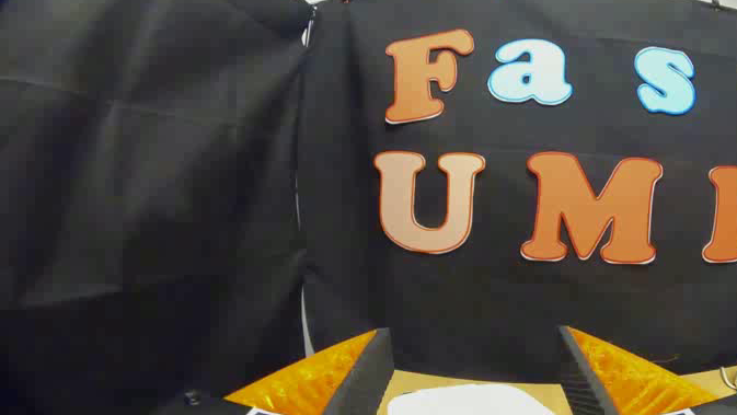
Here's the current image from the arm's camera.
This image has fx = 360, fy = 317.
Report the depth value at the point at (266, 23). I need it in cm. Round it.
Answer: Roughly 92 centimetres from the viewpoint.
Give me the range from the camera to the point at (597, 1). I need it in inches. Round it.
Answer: Roughly 28 inches.
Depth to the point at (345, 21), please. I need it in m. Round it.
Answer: Somewhere near 1.05 metres.
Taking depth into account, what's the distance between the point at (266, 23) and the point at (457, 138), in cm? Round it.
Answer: I get 72 centimetres.
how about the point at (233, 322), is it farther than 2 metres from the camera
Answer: nope
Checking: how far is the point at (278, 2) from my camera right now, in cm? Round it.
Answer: Around 93 centimetres.
